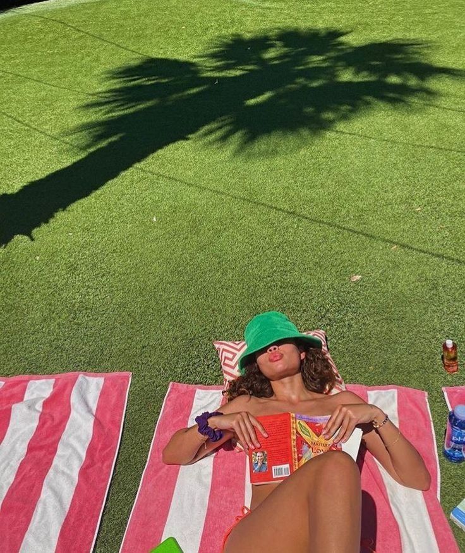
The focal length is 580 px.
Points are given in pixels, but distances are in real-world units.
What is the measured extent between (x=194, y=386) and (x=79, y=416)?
833 millimetres

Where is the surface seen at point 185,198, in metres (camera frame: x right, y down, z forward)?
(-0.51, -0.86, 6.39)

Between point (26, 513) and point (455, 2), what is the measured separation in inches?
454

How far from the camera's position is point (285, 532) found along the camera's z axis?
275 cm

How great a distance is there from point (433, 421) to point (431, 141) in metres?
4.03

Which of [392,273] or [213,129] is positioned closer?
[392,273]

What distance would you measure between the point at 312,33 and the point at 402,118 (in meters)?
4.13

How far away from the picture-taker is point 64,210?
6.43 m

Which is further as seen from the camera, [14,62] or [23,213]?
[14,62]

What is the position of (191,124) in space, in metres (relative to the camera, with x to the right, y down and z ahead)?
(-0.55, -2.06, 7.93)

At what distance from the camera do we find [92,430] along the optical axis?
4.00 meters

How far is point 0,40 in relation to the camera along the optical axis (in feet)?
39.3

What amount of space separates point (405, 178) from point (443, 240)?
119 cm

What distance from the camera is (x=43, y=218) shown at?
635cm

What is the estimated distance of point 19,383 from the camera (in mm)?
4422

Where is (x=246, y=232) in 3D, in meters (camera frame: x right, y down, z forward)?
(0.14, -0.43, 5.75)

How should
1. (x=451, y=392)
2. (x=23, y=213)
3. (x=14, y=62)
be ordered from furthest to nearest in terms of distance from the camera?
(x=14, y=62)
(x=23, y=213)
(x=451, y=392)

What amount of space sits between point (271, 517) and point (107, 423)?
163cm

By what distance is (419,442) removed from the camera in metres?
3.68

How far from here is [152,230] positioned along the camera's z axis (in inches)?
234

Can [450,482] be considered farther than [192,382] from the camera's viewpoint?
No

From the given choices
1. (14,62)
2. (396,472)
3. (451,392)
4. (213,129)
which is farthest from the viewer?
(14,62)

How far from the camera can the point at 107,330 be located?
4.84 m
